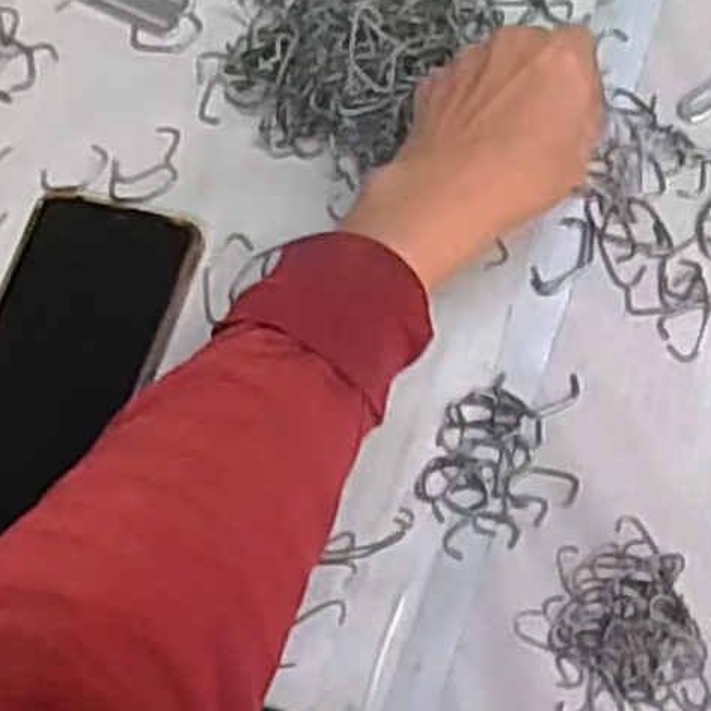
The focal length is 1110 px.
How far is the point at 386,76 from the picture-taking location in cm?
50.8

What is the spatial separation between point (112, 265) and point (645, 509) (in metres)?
0.255

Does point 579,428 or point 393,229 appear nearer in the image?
point 393,229

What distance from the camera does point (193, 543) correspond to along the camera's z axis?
0.324m

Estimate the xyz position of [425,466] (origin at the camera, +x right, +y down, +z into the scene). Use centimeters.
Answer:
(3.0, 4.7, 47.0)

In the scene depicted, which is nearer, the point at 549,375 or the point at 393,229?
the point at 393,229

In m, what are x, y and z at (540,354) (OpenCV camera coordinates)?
(0.080, 0.000, 0.479)

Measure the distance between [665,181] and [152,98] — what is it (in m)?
0.246

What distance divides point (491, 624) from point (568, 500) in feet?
0.197

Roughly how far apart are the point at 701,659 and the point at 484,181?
8.05 inches

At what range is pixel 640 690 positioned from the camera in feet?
1.386

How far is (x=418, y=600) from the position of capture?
45.2 centimetres

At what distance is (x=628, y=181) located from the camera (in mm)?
499

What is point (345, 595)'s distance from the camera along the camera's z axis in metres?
0.457

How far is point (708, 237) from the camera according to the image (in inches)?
19.14

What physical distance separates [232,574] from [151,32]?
0.330 meters

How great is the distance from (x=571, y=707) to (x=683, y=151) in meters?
0.255

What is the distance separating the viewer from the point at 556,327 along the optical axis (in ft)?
1.586

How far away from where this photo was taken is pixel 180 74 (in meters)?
0.559

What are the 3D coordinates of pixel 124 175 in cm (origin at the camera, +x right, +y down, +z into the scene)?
(-10.6, -8.3, 54.6)
